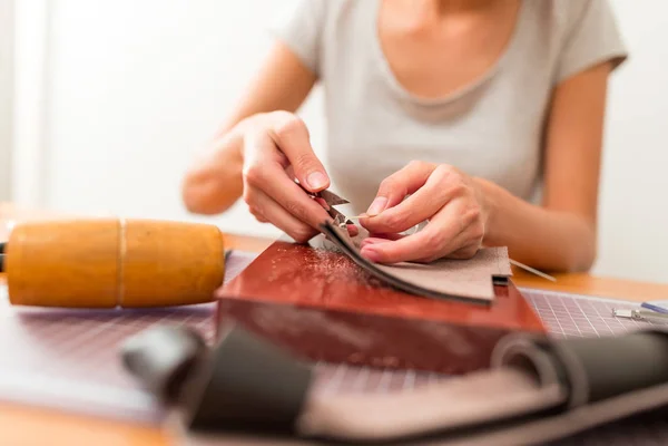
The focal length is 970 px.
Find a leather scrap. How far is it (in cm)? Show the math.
Position in the image: (434, 273)
Endpoints: (321, 229), (506, 280)
Size in the image = √((506 − 321)² + (280 − 229)²) = 192 px
Real size ≈ 13.5 cm
Depth = focal length × real size / size in the image = 970 × 13.5 / 192 = 68.2 cm
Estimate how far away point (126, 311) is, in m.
0.670
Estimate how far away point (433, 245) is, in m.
0.728
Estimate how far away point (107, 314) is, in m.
0.661
